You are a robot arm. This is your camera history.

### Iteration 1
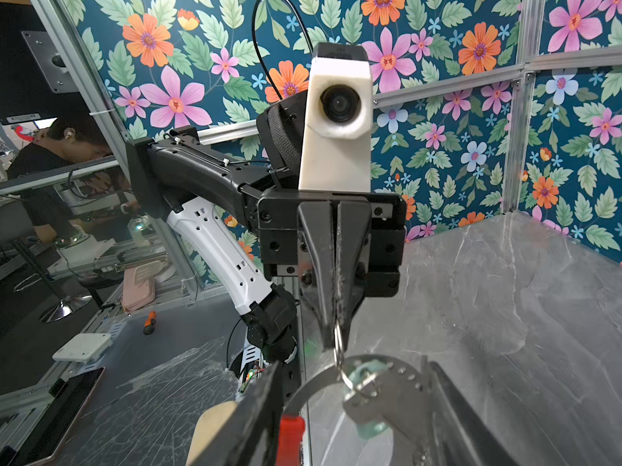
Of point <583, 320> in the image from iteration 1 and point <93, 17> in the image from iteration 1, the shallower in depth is point <583, 320> in the image from iteration 1.
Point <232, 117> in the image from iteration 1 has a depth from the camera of sixty-six centimetres.

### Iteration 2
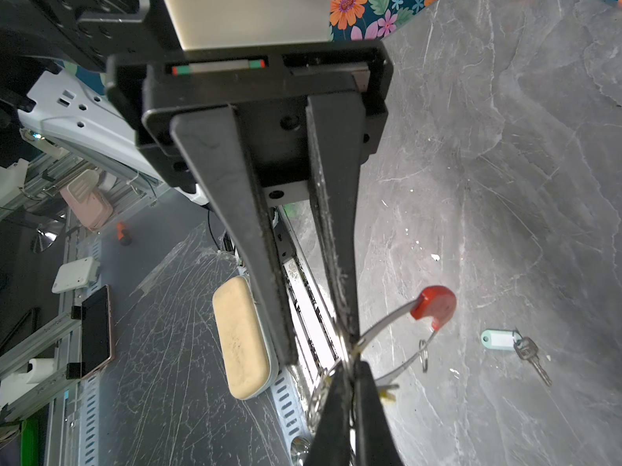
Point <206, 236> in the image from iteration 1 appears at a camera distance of forty-five centimetres.
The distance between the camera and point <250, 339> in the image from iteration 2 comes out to forty-two centimetres.
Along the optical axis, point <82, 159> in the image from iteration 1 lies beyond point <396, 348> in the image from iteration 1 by twenty-seven centimetres.
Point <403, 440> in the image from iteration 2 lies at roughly thirty-three centimetres from the camera.
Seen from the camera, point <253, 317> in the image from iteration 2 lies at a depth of forty-four centimetres.
